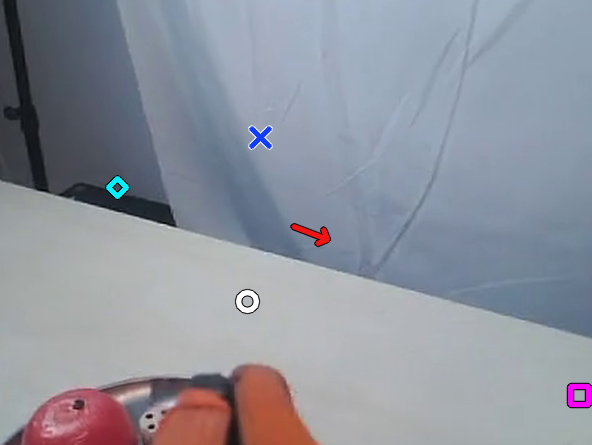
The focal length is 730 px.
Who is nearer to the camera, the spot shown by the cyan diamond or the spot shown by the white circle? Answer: The spot shown by the white circle
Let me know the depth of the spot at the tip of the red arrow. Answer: Approx. 96.5 centimetres
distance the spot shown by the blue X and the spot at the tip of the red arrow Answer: Approx. 16.1 centimetres
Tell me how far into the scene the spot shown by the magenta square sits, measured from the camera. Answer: Approx. 59.8 centimetres
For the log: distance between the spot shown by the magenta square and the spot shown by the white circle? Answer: Approx. 31.0 centimetres
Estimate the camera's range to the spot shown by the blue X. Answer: Approx. 96.4 centimetres
